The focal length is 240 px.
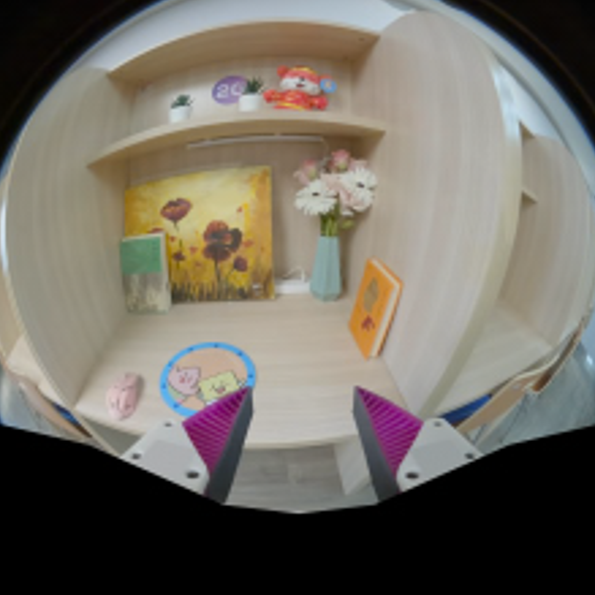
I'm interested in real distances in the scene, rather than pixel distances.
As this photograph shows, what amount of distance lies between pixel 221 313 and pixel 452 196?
2.048ft

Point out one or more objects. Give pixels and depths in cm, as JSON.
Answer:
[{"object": "worktop", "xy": [281, 376], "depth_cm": 47.3}]

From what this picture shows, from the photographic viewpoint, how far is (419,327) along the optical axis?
36.6 cm

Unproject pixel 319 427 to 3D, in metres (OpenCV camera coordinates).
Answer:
(0.037, 0.226, 0.368)

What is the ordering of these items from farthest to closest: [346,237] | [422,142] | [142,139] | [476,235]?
[346,237] → [142,139] → [422,142] → [476,235]

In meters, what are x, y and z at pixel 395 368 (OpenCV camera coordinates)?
(0.205, 0.148, 0.454)

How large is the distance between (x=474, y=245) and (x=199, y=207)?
26.15 inches

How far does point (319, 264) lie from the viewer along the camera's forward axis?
2.196 feet

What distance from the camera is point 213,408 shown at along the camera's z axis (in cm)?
11.5

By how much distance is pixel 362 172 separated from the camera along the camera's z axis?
20.36 inches

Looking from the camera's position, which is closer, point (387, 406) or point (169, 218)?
point (387, 406)

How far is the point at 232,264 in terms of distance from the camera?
0.68m

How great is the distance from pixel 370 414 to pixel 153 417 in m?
0.43

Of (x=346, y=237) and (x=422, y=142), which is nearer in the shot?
(x=422, y=142)

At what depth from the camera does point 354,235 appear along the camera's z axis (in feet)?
2.20

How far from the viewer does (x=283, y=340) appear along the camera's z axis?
0.57m

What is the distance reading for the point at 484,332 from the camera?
575mm

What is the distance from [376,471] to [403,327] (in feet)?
1.27
